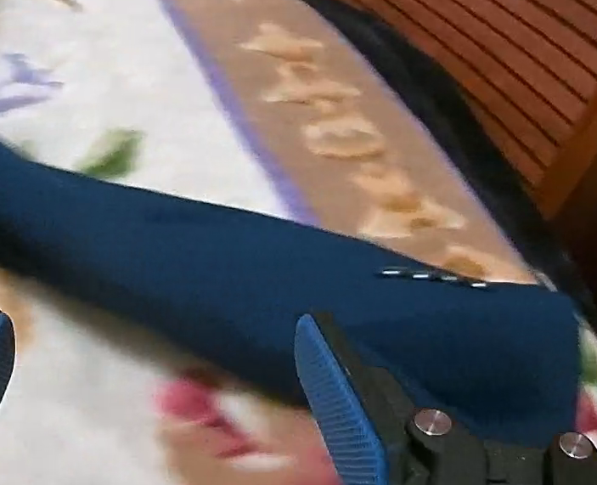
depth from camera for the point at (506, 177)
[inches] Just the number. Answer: 15
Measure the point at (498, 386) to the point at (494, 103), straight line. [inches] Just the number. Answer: 14
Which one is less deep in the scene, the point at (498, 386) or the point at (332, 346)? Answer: point at (332, 346)
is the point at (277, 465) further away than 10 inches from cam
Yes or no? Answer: no
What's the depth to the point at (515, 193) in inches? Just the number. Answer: 15
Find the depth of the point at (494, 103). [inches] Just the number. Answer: 19
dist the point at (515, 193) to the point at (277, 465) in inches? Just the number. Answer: 11
